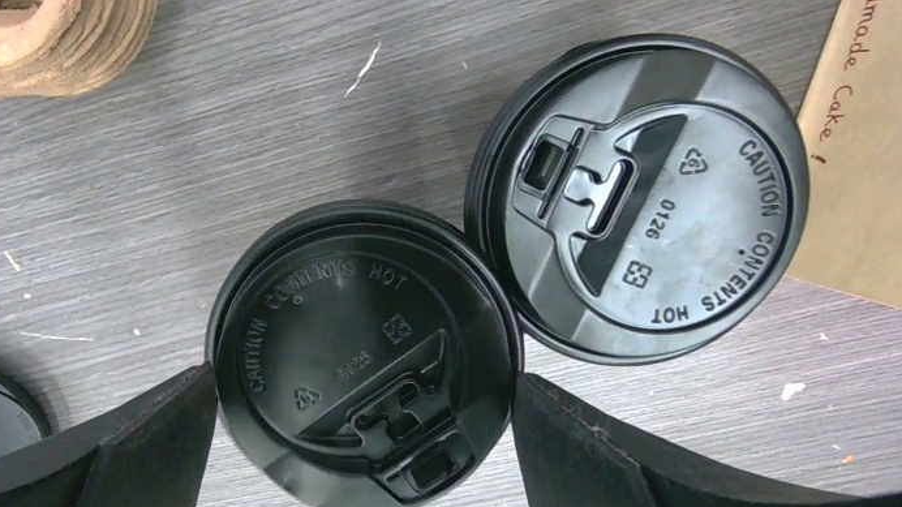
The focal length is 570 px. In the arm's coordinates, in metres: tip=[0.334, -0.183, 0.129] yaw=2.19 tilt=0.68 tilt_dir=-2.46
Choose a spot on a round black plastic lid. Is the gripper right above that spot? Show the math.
Round black plastic lid: pixel (365, 336)
Where the gripper would land: (361, 382)
Offset right in the image ≈ 0.001 m
Offset up in the image ≈ 0.014 m
Image right, in the arm's axes = (cos(yaw), sin(yaw)) = (cos(2.19), sin(2.19)) = (-0.580, 0.814)
Image up, in the arm's axes = (-sin(yaw), cos(yaw)) = (-0.814, -0.580)
Move = offset right × image right + offset up × image up = 0.001 × (-0.580, 0.814) + 0.014 × (-0.814, -0.580) = (-0.012, -0.007) m
Target = tip + move = (0.334, -0.183) + (-0.012, -0.007) = (0.322, -0.190) m
Distance to move = √((-0.012)² + (-0.007)²) = 0.014 m
Lined up (within 0.02 m)? 0.014 < 0.02, so yes
